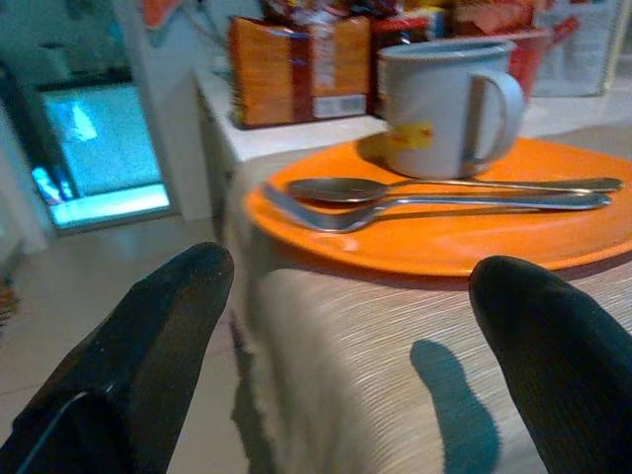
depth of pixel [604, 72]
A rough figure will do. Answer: about 0.48 meters
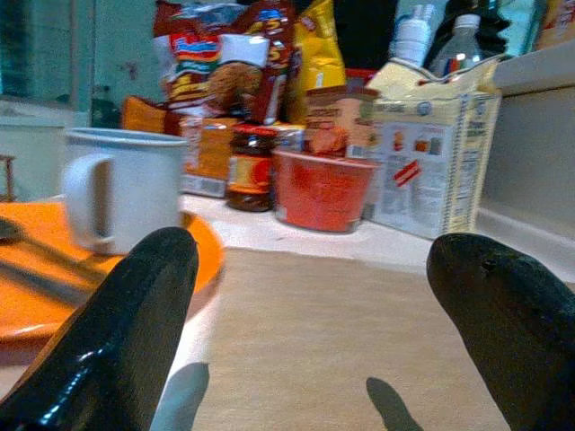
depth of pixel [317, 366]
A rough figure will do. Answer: about 0.16 meters
